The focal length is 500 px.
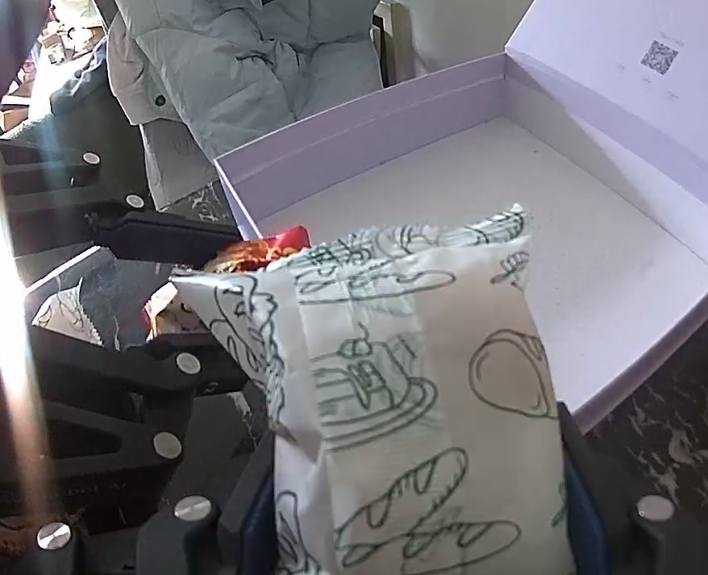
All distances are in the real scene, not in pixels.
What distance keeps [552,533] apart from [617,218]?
0.254m

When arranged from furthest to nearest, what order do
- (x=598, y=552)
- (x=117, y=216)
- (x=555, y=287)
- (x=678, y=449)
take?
(x=555, y=287) → (x=678, y=449) → (x=117, y=216) → (x=598, y=552)

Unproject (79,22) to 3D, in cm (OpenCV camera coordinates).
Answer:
(-119.9, -108.6, 164.1)

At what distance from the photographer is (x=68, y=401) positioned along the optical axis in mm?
108

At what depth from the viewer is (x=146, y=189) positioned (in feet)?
3.375

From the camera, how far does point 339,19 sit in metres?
0.777

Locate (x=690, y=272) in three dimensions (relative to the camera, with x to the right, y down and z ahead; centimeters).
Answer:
(19.6, -0.8, 24.2)

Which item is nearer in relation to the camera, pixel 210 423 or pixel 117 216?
pixel 117 216

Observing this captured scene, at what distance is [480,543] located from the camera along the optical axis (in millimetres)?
76

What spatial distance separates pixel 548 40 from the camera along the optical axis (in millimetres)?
294

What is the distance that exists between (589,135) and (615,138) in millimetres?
23

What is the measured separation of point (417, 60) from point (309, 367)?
0.890m

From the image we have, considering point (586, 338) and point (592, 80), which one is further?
point (592, 80)

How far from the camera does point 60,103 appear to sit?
0.819 meters

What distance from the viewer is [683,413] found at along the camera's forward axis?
197mm

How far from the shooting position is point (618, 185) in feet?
0.941

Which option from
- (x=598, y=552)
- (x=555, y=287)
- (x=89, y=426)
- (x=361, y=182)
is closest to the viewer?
(x=598, y=552)

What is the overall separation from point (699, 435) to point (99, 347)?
9.71 inches

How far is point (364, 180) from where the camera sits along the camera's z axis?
327mm

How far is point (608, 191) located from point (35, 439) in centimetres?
32.7

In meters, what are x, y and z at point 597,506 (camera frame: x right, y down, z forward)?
(0.041, 0.038, 0.072)

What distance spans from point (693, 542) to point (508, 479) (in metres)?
0.035

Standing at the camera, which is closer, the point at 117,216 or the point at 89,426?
the point at 89,426
